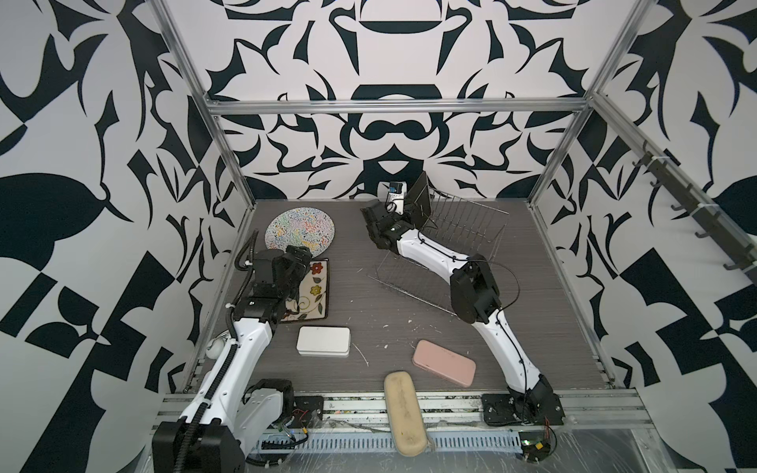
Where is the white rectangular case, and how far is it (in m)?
(313, 341), 0.817 m
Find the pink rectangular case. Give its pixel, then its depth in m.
(459, 368), 0.802 m
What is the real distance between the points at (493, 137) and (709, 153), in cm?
56.4
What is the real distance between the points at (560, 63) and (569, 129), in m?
0.237
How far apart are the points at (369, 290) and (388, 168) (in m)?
0.487
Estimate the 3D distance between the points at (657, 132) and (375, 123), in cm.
76.6
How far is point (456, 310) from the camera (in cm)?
66.3
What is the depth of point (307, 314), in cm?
88.9
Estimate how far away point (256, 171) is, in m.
1.175
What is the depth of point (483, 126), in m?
1.042
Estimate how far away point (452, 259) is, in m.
0.653
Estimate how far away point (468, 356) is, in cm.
82.9
